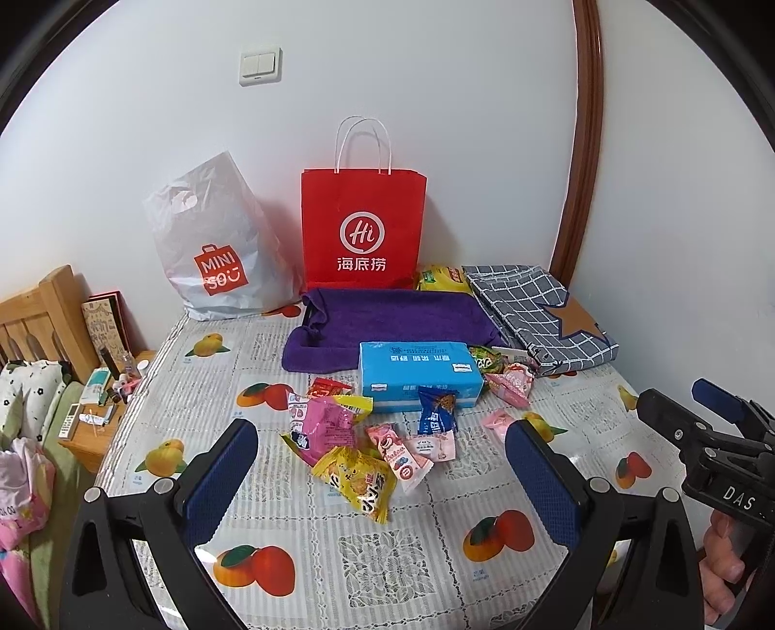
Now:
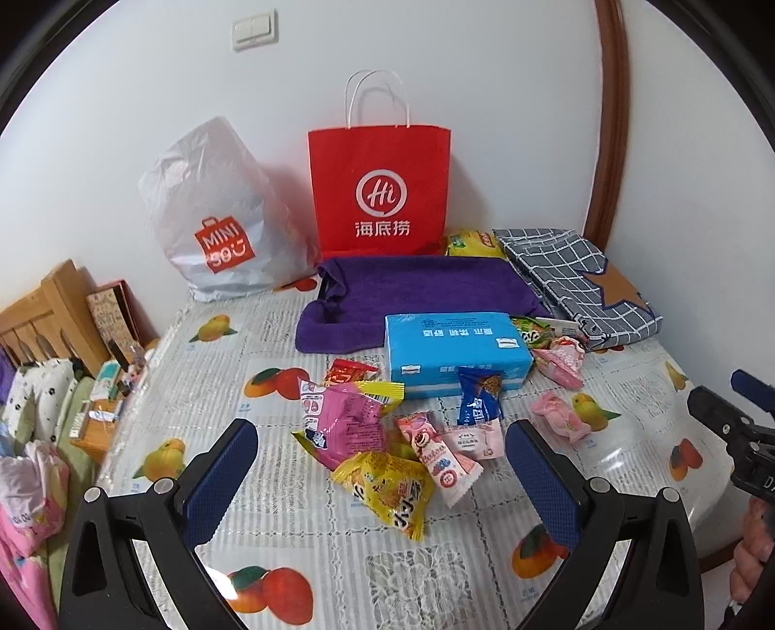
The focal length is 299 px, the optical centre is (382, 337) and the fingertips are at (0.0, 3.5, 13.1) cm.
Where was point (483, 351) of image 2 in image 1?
[440, 374]
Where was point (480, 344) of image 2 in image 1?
[438, 368]
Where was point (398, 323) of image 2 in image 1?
[370, 349]
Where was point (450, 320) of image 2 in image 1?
[414, 348]
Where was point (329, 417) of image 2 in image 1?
[312, 422]
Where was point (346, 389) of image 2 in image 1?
[325, 401]
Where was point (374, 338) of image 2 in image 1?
[350, 361]
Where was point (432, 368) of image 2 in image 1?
[397, 386]
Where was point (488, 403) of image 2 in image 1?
[443, 417]
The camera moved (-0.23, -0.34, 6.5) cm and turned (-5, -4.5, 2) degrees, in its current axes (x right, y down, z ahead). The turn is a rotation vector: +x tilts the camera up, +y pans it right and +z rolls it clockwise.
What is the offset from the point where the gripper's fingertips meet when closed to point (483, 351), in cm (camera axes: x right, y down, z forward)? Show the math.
In image 1: (440, 374)
Lens distortion: too large to triangulate
Estimated depth ~ 29.6 cm
Right of the camera ~ 10.4 cm
Down from the camera ~ 1.5 cm
Offset = (right, down, depth) - fingertips = (10.4, 1.5, 29.6) - (0.0, 3.5, 13.1) = (10.4, -2.0, 16.5) cm
Is that point where the fingertips would close? no
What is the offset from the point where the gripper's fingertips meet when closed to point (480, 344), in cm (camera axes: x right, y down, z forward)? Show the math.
In image 1: (438, 368)
Lens distortion: too large to triangulate
Estimated depth ~ 30.3 cm
Right of the camera ~ 10.3 cm
Down from the camera ~ 0.8 cm
Offset = (right, down, depth) - fingertips = (10.3, 0.8, 30.3) - (0.0, 3.5, 13.1) = (10.3, -2.7, 17.2) cm
Is that point where the fingertips would close? no
